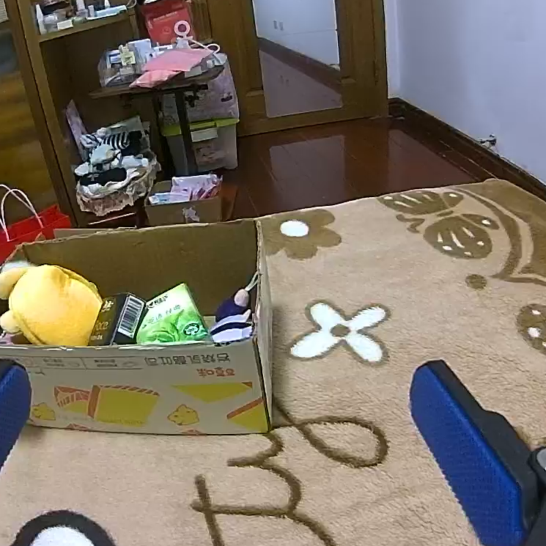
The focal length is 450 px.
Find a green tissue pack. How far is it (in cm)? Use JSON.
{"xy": [175, 315], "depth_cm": 33.3}
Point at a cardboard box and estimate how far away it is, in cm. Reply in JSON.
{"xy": [149, 393], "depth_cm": 30.8}
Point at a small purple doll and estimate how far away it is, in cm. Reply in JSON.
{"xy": [234, 315], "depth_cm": 35.5}
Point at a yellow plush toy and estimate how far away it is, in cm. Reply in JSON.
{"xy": [53, 300], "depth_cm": 34.4}
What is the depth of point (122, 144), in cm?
146.1
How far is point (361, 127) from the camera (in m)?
2.109
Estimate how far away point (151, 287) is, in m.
0.435
